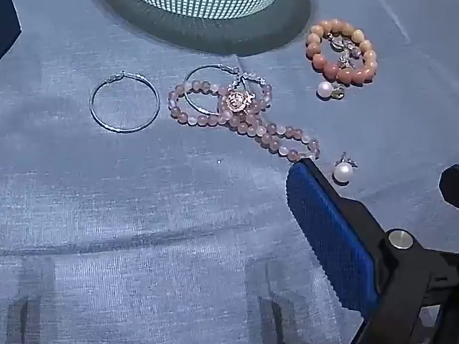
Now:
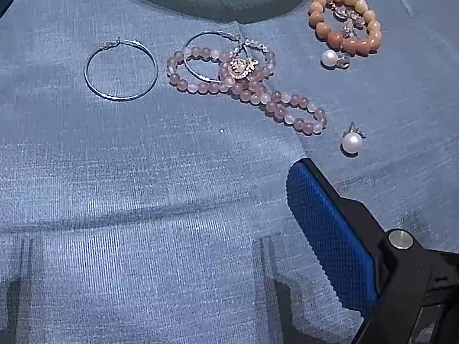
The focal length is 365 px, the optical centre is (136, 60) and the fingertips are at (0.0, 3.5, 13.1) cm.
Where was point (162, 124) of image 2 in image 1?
[163, 155]
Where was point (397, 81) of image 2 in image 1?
[390, 110]
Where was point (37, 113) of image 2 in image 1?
[45, 144]
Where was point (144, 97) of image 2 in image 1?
[146, 129]
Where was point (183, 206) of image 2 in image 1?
[182, 232]
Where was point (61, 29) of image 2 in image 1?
[67, 62]
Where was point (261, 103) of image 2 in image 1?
[257, 135]
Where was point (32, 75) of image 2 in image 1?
[39, 106]
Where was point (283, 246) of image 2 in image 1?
[275, 269]
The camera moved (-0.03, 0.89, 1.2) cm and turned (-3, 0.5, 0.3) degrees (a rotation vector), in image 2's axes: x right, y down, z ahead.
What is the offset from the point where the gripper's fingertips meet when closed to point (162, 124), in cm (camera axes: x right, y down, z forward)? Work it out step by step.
Match in image 1: (163, 155)
Lens distortion: too large to triangulate
Depth ≈ 19.2 cm
Right of the camera = (x - centre x) · depth / focal length = (162 - 136) · 19.2 / 365 = 1.4 cm
Down from the camera = (y - centre y) · depth / focal length = (124 - 60) · 19.2 / 365 = 3.4 cm
Offset = (right, down, depth) - fingertips = (1.4, 3.4, 19.2) - (0.0, 3.5, 13.1) = (1.4, -0.1, 6.1) cm
If I closed now, would that point be between the fingertips? no
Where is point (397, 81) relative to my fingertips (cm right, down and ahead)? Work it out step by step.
Match in image 1: (390, 110)
Lens distortion: too large to triangulate
Depth ≈ 21.0 cm
Right of the camera ≈ 18.5 cm
Down from the camera ≈ 1.5 cm
Offset = (right, down, depth) - fingertips = (18.5, 1.5, 21.0) - (0.0, 3.5, 13.1) = (18.5, -2.0, 7.9) cm
If I closed now, would that point be between the fingertips? no
